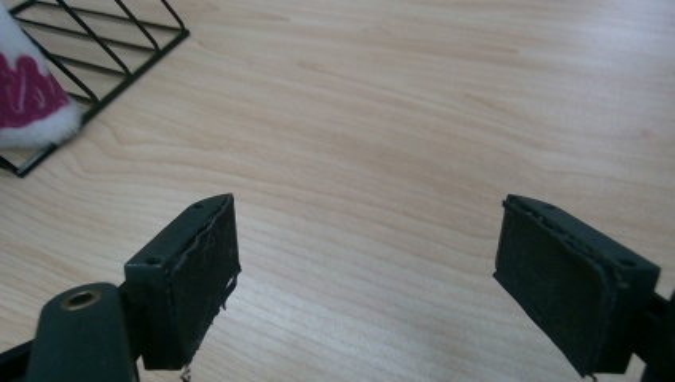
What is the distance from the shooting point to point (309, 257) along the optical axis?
15.9 centimetres

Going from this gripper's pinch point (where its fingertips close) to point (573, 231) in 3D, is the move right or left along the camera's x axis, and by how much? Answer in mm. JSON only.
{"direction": "right", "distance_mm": 42}

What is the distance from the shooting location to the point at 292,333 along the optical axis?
0.459 ft

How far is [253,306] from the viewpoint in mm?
147

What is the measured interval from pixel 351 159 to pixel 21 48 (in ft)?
0.615

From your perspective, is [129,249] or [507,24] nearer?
[129,249]

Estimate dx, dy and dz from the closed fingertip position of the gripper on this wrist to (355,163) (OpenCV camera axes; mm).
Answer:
(2, -22, 78)

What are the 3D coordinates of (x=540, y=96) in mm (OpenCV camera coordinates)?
(125, -58, 212)

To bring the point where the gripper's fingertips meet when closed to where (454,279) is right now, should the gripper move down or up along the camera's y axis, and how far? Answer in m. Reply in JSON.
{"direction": "down", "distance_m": 0.032}

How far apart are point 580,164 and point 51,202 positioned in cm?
28.4

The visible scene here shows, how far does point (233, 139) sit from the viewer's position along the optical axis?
20.7 centimetres

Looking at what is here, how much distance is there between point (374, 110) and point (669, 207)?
154 mm

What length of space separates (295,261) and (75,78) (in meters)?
0.208

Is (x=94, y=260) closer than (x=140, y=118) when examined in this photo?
Yes

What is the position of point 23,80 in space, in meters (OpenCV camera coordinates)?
(-0.171, -0.060, 0.187)

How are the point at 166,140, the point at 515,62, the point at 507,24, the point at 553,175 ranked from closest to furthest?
1. the point at 553,175
2. the point at 166,140
3. the point at 515,62
4. the point at 507,24

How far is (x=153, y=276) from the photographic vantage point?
63mm

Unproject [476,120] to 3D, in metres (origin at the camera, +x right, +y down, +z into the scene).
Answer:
(0.082, -0.042, 0.203)

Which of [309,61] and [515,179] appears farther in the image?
[309,61]

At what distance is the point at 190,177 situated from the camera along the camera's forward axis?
0.628ft

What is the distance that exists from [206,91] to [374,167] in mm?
132

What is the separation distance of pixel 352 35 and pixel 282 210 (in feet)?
0.531

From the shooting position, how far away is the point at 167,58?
0.264m

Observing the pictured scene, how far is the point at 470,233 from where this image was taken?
0.161m

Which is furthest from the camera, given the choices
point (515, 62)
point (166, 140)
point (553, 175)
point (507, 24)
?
point (507, 24)

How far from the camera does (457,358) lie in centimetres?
13.1

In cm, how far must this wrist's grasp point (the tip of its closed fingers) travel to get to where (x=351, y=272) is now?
5.1
